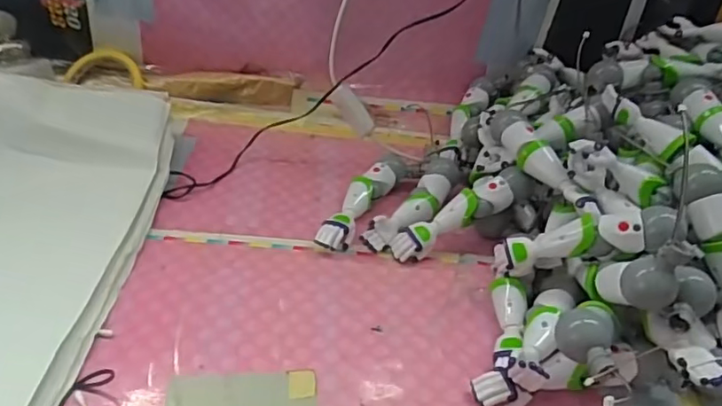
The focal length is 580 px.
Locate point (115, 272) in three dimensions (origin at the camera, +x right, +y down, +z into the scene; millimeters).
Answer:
(-207, 59, 488)

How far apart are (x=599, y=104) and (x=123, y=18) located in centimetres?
53.7

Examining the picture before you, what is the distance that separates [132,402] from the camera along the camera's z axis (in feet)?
1.320

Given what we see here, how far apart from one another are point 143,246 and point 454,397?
30.1cm

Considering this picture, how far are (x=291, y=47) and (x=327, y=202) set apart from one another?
21.9 centimetres

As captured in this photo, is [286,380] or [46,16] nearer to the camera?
[286,380]

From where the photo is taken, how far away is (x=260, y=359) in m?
0.438

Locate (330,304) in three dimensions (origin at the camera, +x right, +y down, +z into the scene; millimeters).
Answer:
(-26, 86, 489)

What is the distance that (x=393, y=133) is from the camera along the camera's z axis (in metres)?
0.719

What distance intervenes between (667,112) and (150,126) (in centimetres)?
51.9

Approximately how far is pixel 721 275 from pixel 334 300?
1.002 feet

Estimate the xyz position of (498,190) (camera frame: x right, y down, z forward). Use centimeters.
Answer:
(12.8, -1.2, 53.7)

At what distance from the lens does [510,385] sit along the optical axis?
414 millimetres

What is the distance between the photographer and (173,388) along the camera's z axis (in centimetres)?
35.3

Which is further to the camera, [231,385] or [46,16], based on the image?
[46,16]

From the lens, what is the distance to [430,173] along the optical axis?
0.610 m

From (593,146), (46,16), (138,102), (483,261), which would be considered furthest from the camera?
(46,16)

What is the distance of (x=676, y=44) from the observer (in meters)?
0.662

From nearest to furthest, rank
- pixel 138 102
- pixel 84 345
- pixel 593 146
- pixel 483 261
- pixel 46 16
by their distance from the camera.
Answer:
pixel 84 345, pixel 593 146, pixel 483 261, pixel 138 102, pixel 46 16

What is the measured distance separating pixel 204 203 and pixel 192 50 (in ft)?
0.747

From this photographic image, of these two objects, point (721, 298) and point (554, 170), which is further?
point (554, 170)

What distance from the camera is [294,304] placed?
48.5cm

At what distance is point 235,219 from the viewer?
0.566m
